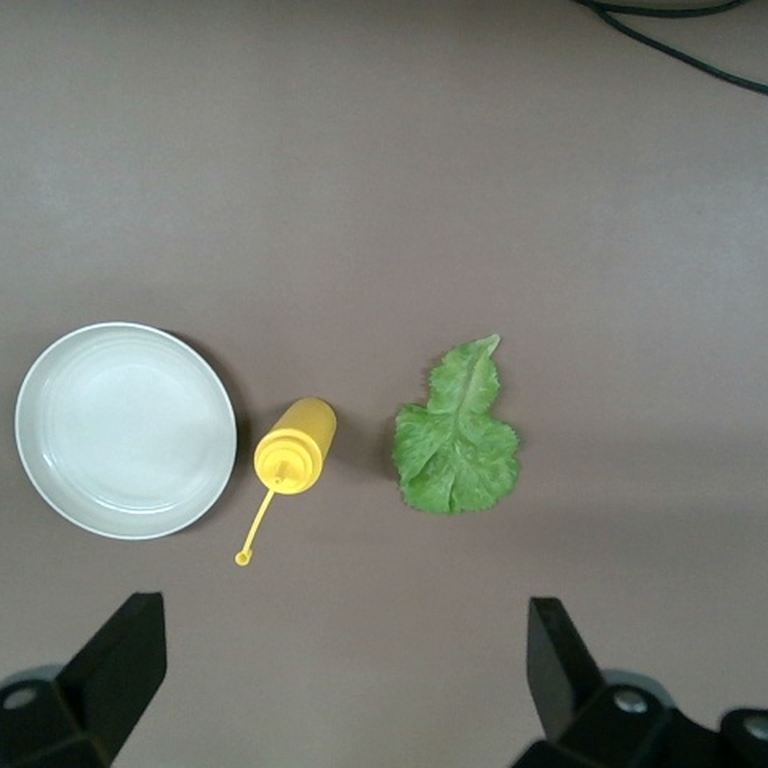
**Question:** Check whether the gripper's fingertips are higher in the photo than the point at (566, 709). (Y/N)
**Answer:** Y

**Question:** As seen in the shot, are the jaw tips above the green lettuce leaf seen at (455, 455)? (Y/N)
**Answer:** N

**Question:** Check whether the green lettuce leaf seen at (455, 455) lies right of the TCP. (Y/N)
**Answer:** Y

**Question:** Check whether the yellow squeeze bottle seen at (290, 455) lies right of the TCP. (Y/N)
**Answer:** N

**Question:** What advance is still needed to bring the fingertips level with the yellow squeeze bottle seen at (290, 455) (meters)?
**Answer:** 0.258 meters

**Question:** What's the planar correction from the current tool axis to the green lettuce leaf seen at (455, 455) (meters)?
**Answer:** 0.071 meters to the right, then 0.048 meters down

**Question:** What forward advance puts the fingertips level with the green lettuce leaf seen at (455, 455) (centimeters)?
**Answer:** 39.2 centimeters

